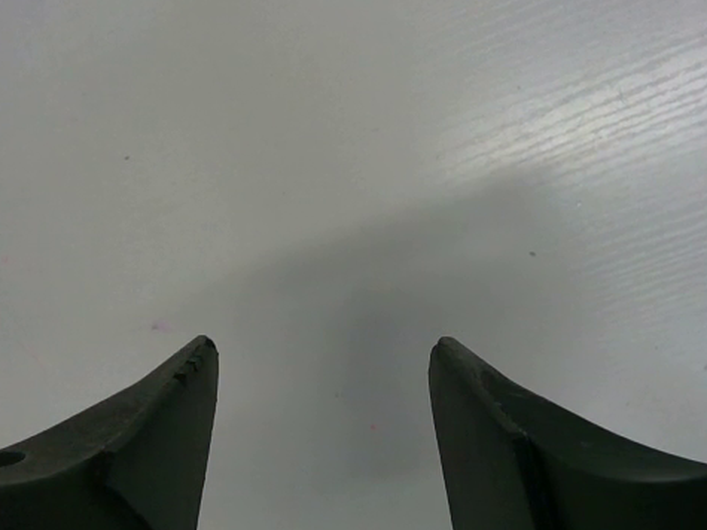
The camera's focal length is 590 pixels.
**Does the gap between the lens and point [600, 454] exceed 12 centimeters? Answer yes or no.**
no

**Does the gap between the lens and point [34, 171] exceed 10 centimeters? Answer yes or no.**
yes

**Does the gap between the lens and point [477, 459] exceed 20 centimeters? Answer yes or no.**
no

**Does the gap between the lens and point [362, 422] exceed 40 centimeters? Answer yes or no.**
no

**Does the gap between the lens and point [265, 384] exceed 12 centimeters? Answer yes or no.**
yes

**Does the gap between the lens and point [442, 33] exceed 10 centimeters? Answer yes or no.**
yes

